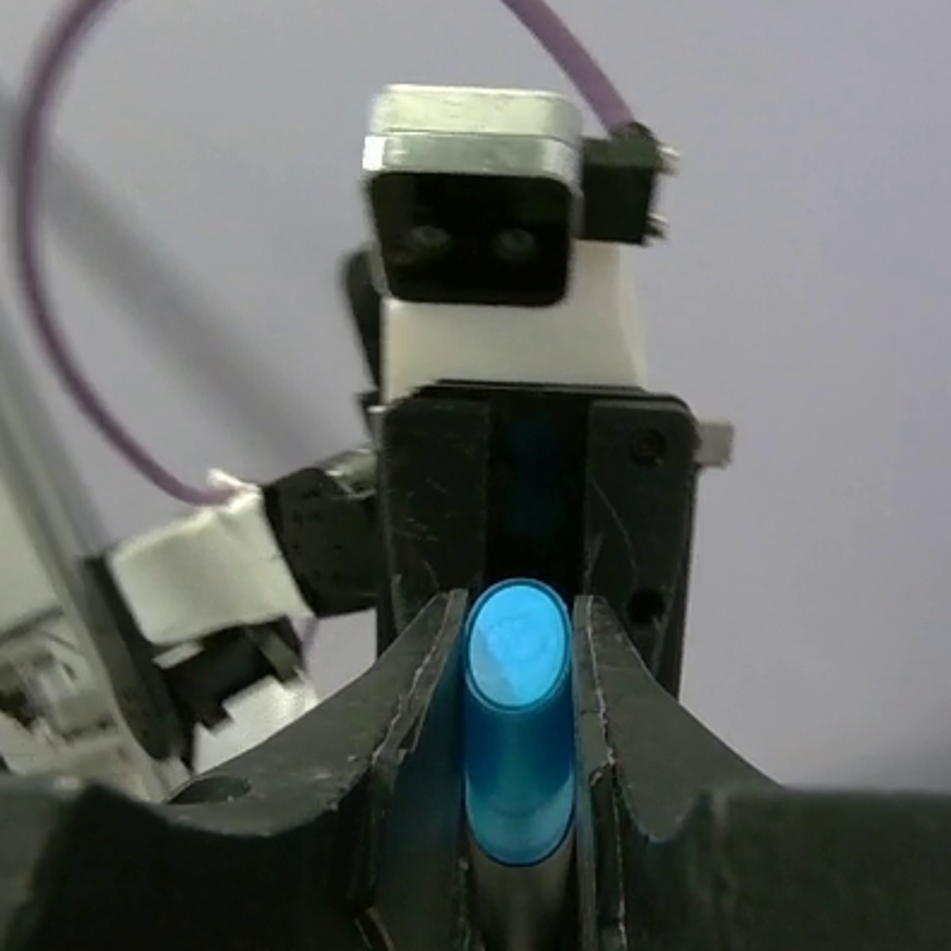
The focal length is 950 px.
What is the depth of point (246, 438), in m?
0.71
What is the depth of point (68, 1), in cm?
65.0
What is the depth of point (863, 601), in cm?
73.7
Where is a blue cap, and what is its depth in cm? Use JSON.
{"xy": [517, 668], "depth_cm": 12.0}
